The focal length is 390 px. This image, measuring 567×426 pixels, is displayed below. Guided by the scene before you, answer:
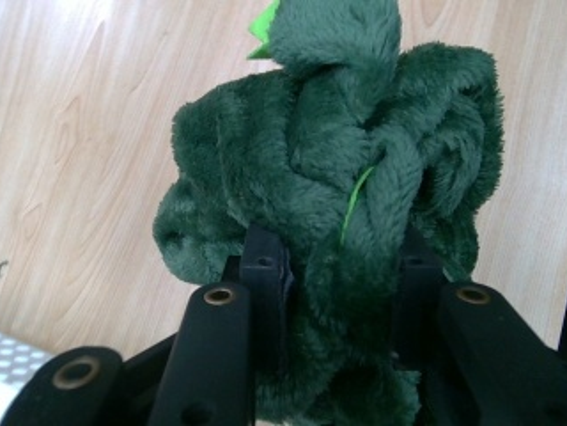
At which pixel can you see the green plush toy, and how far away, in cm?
(335, 178), 7.7 cm

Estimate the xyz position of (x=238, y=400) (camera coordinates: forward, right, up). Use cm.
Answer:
(4.8, -0.6, -2.4)

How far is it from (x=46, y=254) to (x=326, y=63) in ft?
1.064

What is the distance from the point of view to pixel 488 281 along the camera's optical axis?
264 mm

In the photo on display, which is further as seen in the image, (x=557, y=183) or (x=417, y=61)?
(x=557, y=183)

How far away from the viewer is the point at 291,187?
8.0cm

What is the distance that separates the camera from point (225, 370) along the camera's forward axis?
0.176 ft

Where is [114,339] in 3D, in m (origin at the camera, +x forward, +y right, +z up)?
(0.301, -0.133, -0.099)

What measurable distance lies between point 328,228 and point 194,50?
0.293m

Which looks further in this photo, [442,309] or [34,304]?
[34,304]

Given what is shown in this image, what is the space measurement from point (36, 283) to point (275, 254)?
1.044ft

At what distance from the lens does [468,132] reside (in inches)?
3.60

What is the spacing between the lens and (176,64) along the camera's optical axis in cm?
32.4

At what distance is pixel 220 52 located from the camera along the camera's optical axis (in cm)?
31.9

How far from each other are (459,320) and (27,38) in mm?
428

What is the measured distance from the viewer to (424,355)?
7.7 cm

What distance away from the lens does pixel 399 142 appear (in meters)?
0.077

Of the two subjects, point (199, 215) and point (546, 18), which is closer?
point (199, 215)
